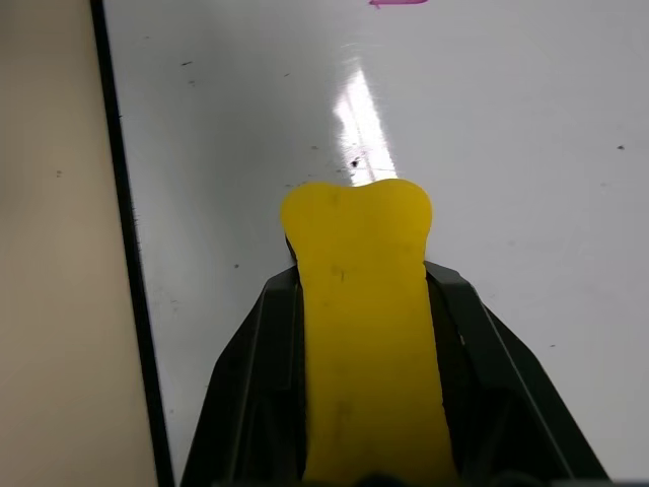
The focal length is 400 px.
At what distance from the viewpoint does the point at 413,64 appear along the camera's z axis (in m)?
0.118

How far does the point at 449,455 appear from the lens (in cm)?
6.8

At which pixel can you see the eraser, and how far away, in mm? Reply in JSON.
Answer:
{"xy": [365, 355], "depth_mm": 74}

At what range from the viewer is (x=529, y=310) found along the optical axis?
0.100 metres

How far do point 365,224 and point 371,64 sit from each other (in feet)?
0.191

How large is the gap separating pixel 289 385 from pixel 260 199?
0.194 feet

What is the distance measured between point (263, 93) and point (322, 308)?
2.77 inches

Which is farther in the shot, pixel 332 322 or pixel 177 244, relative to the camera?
pixel 177 244

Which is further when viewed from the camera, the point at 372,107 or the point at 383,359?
the point at 372,107

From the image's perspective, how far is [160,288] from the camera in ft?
0.333

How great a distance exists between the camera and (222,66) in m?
0.117

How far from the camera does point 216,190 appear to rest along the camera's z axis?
10.8 centimetres

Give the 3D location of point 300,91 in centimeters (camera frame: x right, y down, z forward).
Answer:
(-0.6, -4.4, 11.6)

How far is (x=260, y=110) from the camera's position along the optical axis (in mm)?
115

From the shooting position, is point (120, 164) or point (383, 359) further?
point (120, 164)

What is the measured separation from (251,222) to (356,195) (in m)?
0.031

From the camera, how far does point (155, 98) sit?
115mm

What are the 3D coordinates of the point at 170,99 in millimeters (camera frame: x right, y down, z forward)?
(-43, -41, 115)
